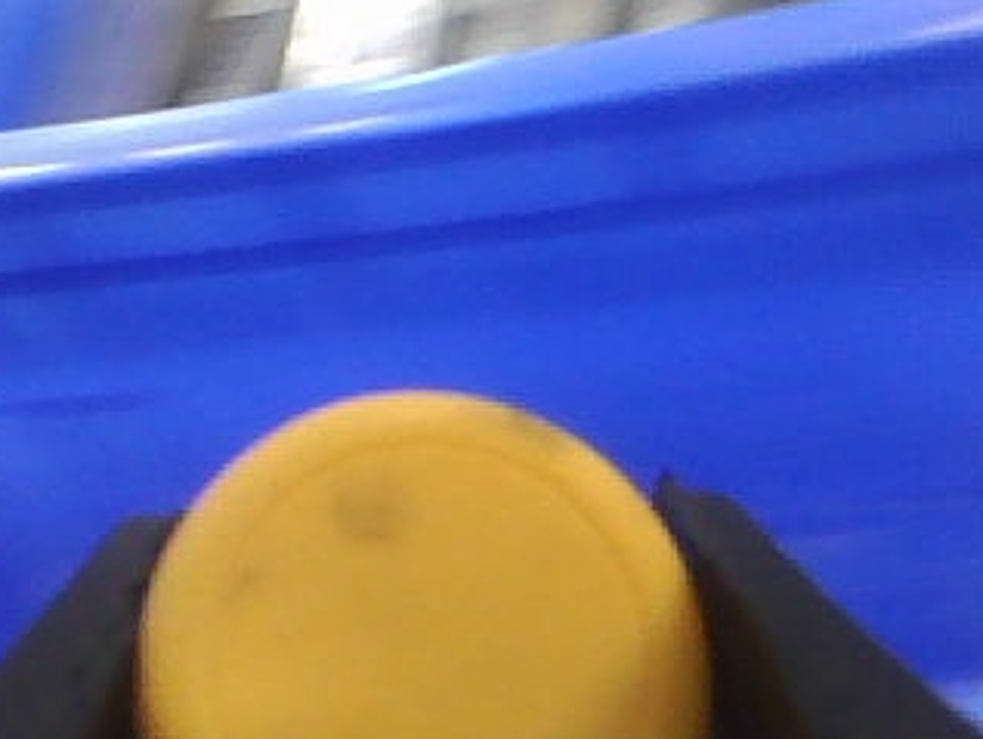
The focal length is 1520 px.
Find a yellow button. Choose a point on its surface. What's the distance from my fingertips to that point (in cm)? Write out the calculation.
Where the fingertips would meet: pixel (431, 620), depth ~ 11.7 cm
Yellow button: pixel (425, 687), depth ~ 9.7 cm
Ahead = object depth - fingertip depth = 9.7 - 11.7 = -2.0 cm
Right of the fingertips ~ -0.1 cm
Down from the fingertips ~ -0.1 cm
Distance = sqrt(ahead**2 + right**2 + down**2) = sqrt((-2.0)**2 + (-0.1)**2 + (-0.1)**2) = 2.0 cm
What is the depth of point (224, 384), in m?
0.358
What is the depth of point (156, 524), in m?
0.110
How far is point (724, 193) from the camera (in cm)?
28.7
